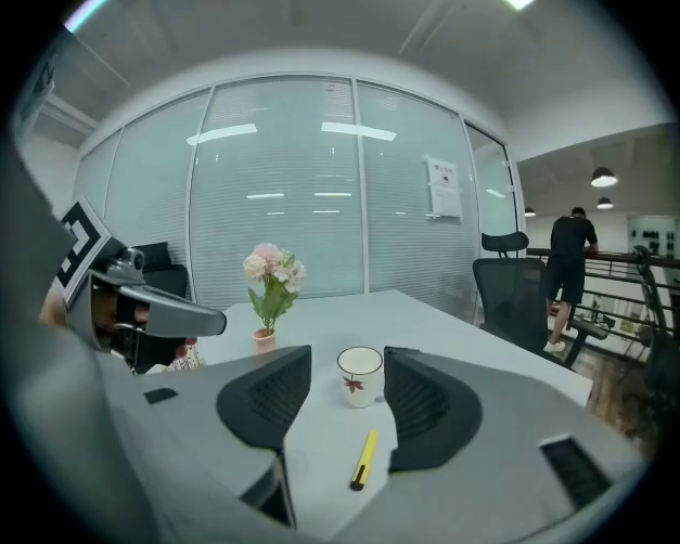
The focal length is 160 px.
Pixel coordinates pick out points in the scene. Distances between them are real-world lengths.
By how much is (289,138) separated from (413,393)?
1.23 m

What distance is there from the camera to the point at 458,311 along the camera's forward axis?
1232 mm

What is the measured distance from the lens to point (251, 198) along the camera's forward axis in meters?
0.85

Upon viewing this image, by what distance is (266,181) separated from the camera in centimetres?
84.8

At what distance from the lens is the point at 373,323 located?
0.60 metres

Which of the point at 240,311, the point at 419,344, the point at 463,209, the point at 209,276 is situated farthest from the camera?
the point at 463,209

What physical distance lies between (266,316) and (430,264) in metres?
1.16

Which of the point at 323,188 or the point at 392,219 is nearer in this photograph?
the point at 323,188

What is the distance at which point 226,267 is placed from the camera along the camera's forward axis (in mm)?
873

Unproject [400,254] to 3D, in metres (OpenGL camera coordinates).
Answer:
(0.409, 0.120, -1.057)

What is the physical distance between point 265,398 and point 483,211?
1.88 meters

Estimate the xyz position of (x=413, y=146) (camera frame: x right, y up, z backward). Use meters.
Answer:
(0.552, 0.939, -0.978)

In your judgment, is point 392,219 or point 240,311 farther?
point 392,219

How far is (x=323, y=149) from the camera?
0.88 m

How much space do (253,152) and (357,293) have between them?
1.11m

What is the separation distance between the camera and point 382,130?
36.37 inches

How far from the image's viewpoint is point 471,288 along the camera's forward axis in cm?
123.6

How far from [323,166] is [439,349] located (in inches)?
42.04

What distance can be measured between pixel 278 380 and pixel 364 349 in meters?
0.26

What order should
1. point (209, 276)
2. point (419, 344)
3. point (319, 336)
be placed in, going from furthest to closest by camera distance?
point (209, 276) → point (319, 336) → point (419, 344)

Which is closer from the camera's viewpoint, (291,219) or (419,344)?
(419,344)

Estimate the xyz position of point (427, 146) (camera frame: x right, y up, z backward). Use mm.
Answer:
(690, 984, -996)

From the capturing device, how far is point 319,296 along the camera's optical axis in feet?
3.23
